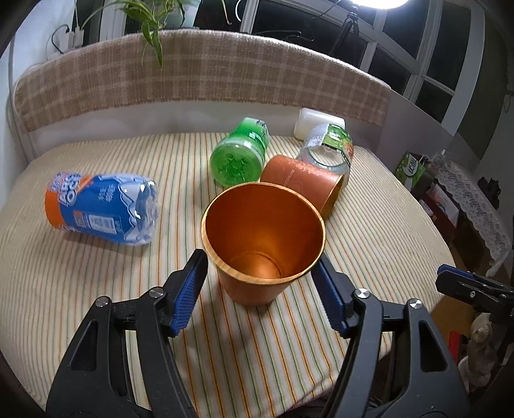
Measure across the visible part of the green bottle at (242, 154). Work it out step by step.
Actual size ~ 6.0 cm
Opposite edges: (217, 144), (265, 164)
Apparent size = sqrt((265 - 217)**2 + (164 - 144)**2) = 52 px
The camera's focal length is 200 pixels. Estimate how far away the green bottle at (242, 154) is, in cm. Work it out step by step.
Depth = focal length * actual size / apparent size = 200 * 6.0 / 52 = 23.1 cm
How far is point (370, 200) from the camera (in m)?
0.306
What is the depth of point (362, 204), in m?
0.291
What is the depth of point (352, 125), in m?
0.457
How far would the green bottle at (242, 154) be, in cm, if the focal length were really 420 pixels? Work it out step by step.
Depth = focal length * actual size / apparent size = 420 * 6.0 / 52 = 48.5 cm
